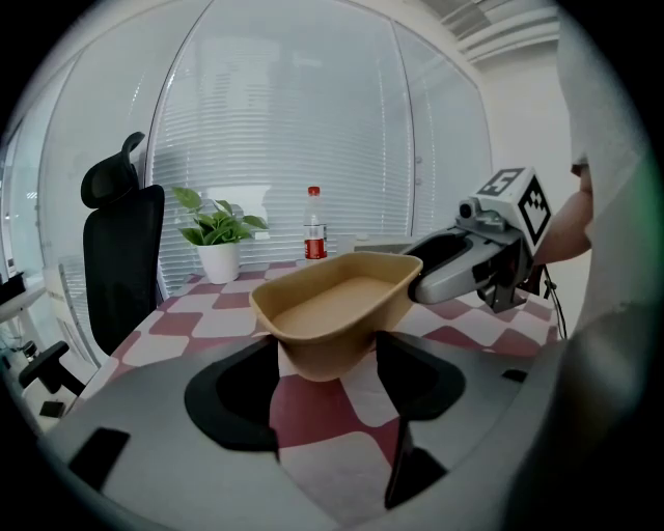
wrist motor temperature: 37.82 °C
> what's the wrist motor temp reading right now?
37.82 °C
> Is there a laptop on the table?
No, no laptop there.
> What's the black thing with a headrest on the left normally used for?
It's an office chair, used for sitting at a desk.
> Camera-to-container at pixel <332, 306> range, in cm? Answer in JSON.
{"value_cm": 13.9}
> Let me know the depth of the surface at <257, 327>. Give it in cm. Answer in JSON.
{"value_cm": 19.4}
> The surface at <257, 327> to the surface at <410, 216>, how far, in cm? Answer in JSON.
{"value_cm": 73.7}
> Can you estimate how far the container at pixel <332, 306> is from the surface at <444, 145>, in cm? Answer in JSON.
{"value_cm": 110.6}
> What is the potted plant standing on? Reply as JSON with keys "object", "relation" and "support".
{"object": "potted plant", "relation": "on", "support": "table with checkered cloth"}
